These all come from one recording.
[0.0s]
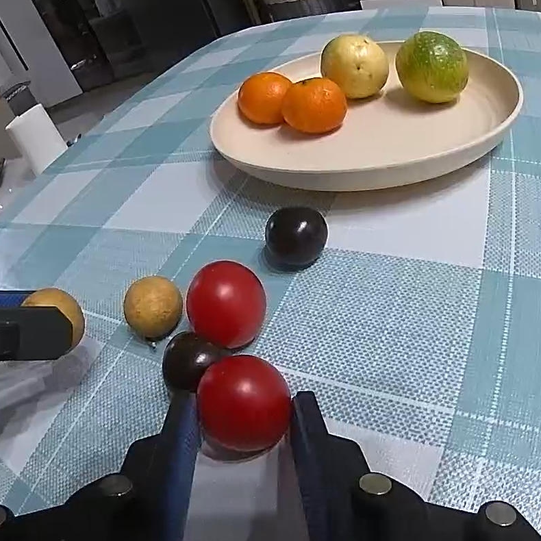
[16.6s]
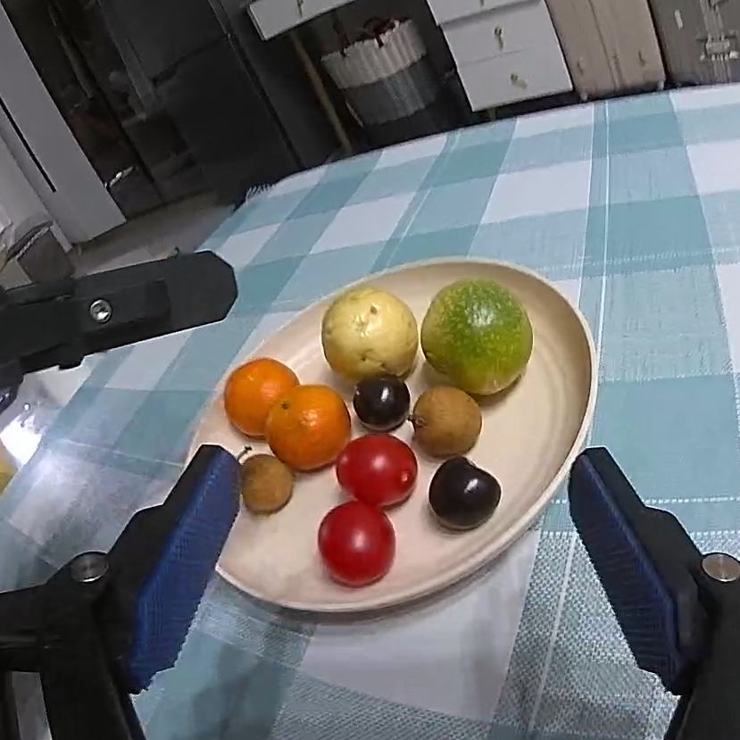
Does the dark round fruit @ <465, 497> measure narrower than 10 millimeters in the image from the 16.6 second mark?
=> no
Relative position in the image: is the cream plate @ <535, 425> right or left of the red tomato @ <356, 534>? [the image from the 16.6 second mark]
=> right
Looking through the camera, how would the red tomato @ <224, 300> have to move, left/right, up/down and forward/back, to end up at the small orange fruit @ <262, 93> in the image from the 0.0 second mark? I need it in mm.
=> right 20, then up 139, then forward 110
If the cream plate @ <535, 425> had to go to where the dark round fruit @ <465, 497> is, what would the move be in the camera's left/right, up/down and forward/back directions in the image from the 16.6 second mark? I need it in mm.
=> left 32, then down 19, then back 35
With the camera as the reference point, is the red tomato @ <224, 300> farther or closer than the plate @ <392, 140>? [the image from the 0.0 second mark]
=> closer
